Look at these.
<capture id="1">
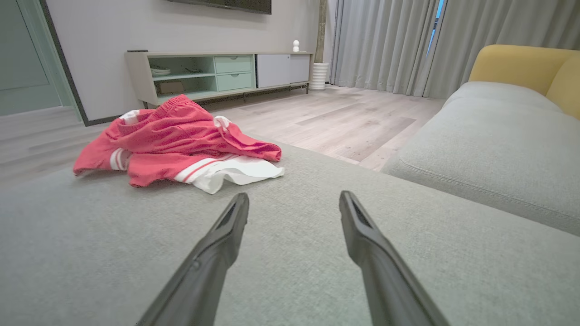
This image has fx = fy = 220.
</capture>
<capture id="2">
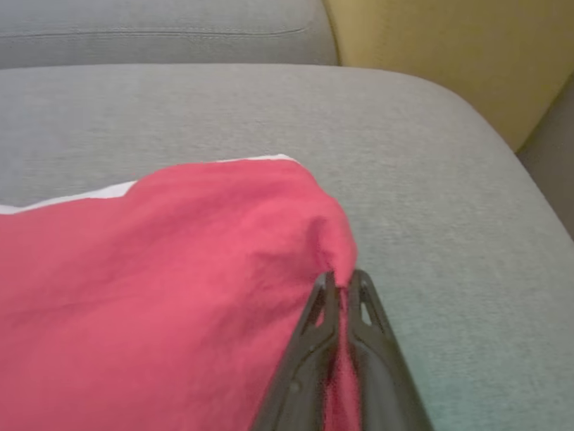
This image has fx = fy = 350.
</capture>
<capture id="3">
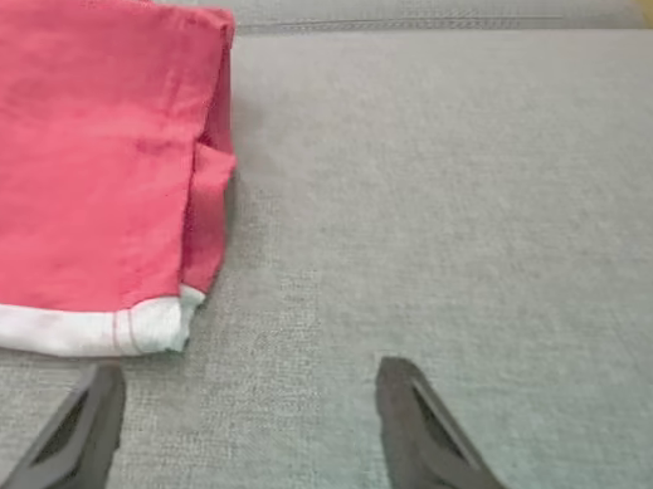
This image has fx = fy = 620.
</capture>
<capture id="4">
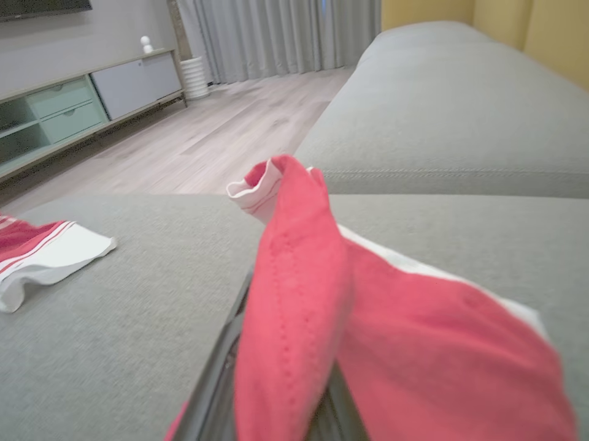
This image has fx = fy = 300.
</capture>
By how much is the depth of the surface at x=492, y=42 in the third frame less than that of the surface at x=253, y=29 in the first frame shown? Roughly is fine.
2083 mm.

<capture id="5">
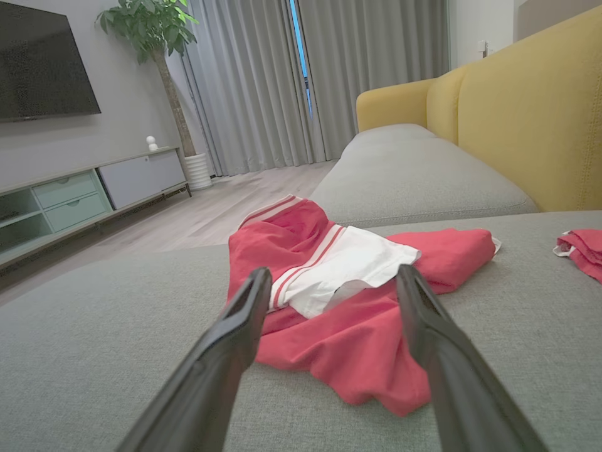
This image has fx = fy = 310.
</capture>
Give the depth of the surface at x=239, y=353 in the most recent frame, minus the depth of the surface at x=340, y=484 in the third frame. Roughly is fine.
-54 mm.

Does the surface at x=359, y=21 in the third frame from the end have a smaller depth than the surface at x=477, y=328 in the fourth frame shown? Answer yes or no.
No.

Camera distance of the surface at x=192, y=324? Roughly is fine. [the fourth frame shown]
198 mm.

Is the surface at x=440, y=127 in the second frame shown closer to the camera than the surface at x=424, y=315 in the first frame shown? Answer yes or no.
No.

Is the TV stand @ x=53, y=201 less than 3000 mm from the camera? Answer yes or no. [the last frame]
Yes.

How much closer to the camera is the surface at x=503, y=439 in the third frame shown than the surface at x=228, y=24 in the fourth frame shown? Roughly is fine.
3286 mm.

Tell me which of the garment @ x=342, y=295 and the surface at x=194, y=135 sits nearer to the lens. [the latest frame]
The garment @ x=342, y=295.

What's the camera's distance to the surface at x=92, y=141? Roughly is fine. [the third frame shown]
199 mm.

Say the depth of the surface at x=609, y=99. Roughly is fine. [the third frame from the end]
296 mm.

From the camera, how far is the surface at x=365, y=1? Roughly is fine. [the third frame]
562 mm.

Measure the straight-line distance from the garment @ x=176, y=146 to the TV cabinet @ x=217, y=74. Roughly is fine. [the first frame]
1948 mm.

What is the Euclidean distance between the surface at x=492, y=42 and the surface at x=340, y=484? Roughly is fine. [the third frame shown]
300 mm.

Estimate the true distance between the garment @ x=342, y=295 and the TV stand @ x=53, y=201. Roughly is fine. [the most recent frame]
2358 mm.

